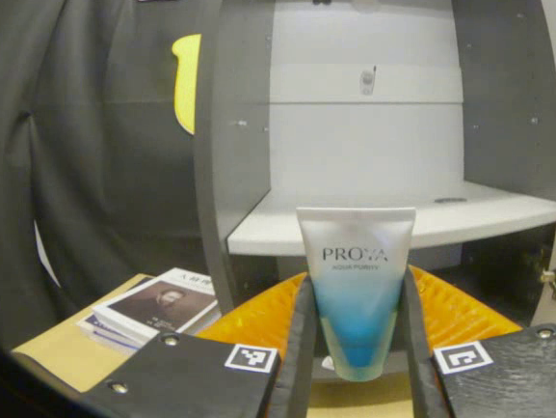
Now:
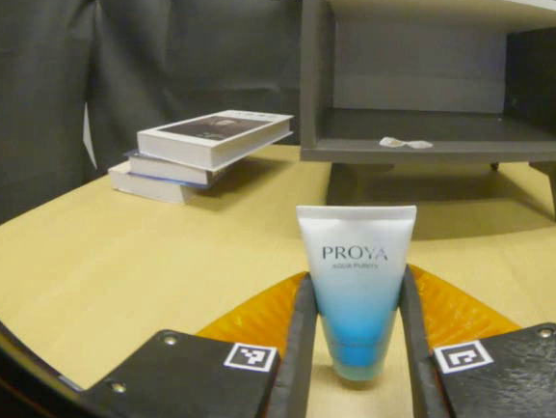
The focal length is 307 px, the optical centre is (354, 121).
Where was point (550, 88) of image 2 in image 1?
[516, 268]
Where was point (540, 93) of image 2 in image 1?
[504, 267]
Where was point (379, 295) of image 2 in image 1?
moved
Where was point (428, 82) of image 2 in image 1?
hidden
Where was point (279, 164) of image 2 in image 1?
hidden
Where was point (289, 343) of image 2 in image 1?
on the gripper
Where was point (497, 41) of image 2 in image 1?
hidden
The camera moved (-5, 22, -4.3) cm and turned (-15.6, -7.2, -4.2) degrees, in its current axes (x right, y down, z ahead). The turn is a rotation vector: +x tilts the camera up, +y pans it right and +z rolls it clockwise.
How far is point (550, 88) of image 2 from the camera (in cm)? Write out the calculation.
Same point in image 1: (516, 268)
Lens distortion: too large to triangulate
Estimated depth ≈ 42.3 cm
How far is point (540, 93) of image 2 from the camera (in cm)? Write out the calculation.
Same point in image 1: (504, 267)
Lens distortion: too large to triangulate
Estimated depth ≈ 45.6 cm
